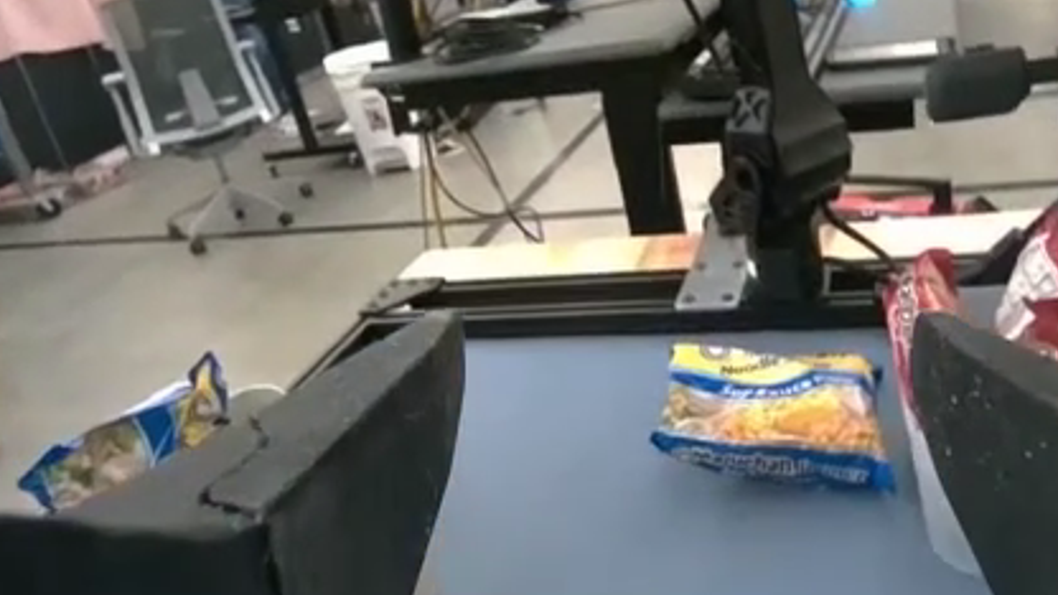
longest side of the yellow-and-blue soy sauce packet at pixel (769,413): 11.9 centimetres
